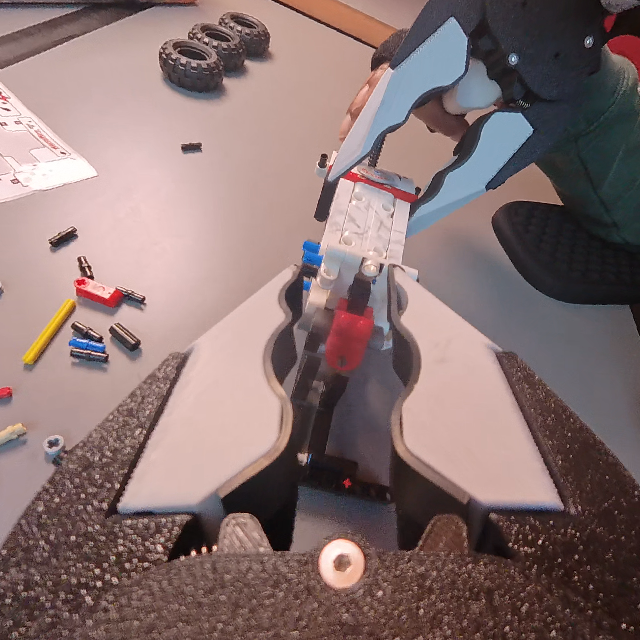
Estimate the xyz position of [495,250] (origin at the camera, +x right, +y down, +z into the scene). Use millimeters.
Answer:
(169, -67, 362)

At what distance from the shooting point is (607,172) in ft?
1.01

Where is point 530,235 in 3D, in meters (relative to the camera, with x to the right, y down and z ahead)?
(0.202, -0.082, 0.358)

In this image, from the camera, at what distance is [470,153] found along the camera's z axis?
0.21 metres

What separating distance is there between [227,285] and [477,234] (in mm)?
246

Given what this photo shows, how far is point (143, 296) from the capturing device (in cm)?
23.4

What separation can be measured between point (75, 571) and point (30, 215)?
0.26m

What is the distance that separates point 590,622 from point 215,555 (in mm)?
47

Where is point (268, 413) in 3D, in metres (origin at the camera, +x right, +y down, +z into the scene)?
(-0.010, 0.018, 0.081)

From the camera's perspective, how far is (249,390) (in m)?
0.09

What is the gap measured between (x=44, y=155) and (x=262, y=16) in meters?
0.40

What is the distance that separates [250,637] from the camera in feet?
0.15

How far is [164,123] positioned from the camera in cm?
34.0

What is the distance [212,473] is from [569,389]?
0.30 m

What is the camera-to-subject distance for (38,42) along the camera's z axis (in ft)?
1.18

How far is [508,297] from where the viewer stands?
32.6 cm

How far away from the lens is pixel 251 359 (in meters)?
0.10
